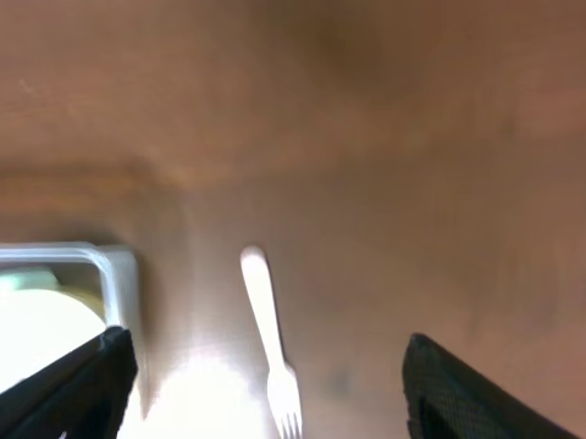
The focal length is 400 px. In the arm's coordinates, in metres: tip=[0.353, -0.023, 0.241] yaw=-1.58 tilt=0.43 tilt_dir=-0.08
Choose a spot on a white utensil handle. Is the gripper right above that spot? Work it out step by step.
White utensil handle: at (255, 268)
Spot straight below the gripper: (255, 258)
Offset right in the image: about 0.000 m
Offset up in the image: about -0.009 m
Image right, in the arm's axes = (cos(yaw), sin(yaw)) = (cos(-1.58), sin(-1.58)) = (-0.009, -1.000)
Image up, in the arm's axes = (-sin(yaw), cos(yaw)) = (1.000, -0.009)
Move = offset right * image right + offset up * image up = 0.000 * (-0.009, -1.000) + (-0.009) * (1.000, -0.009) = (-0.009, 0.000) m
Goal = tip + move = (0.353, -0.023) + (-0.009, 0.000) = (0.344, -0.023) m
Length of the move = sqrt((-0.009)^2 + 0.000^2) = 0.009 m
Lined up (within 0.02 m)? 0.009 < 0.02, so yes
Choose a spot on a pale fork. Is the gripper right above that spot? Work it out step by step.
Pale fork: at (282, 378)
Spot straight below the gripper: (255, 258)
Offset right in the image: about 0.025 m
Offset up in the image: about -0.107 m
Image right, in the arm's axes = (cos(yaw), sin(yaw)) = (cos(-1.58), sin(-1.58)) = (-0.009, -1.000)
Image up, in the arm's axes = (-sin(yaw), cos(yaw)) = (1.000, -0.009)
Move = offset right * image right + offset up * image up = 0.025 * (-0.009, -1.000) + (-0.107) * (1.000, -0.009) = (-0.107, -0.024) m
Goal = tip + move = (0.353, -0.023) + (-0.107, -0.024) = (0.246, -0.047) m
Length of the move = sqrt((-0.107)^2 + (-0.024)^2) = 0.110 m
Lined up (within 0.02 m)? 0.110 >= 0.02, so no
